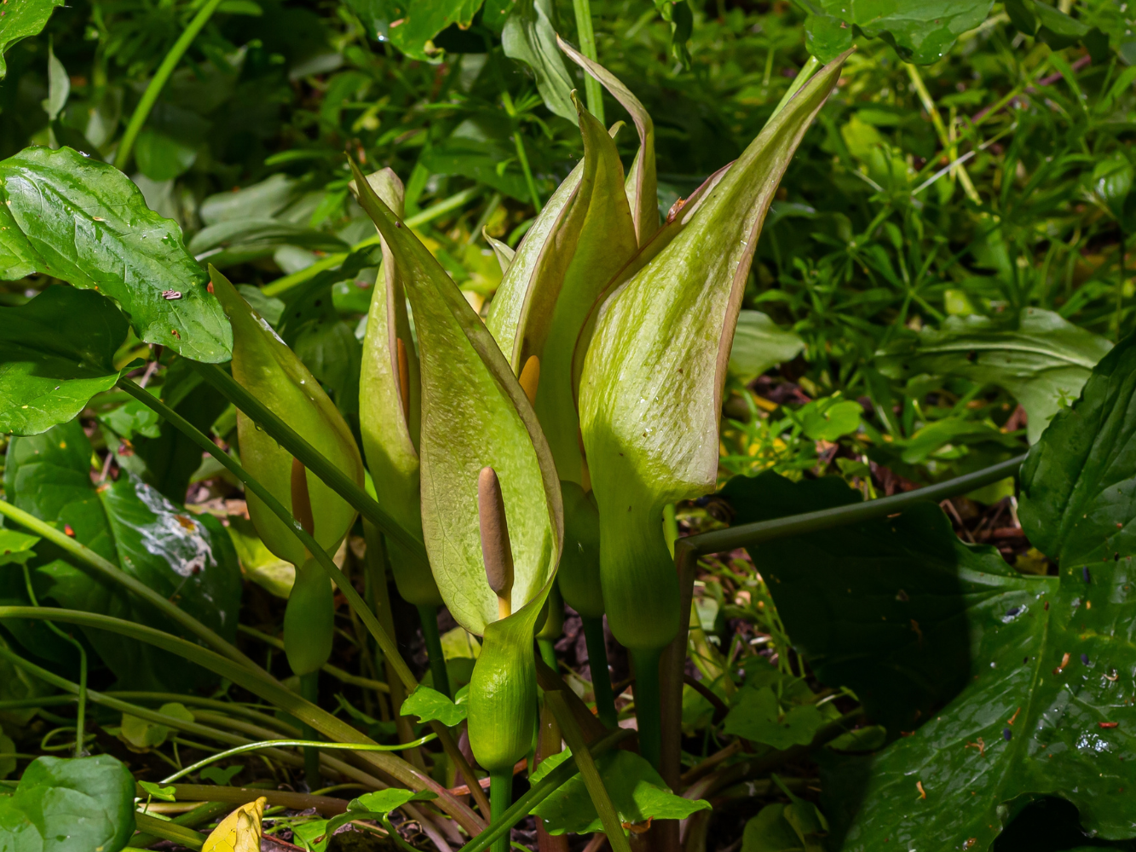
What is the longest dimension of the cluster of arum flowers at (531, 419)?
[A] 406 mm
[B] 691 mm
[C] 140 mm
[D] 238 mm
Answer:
[D]
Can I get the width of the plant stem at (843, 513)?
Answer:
6 mm
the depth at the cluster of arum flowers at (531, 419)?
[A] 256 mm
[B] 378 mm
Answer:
[B]
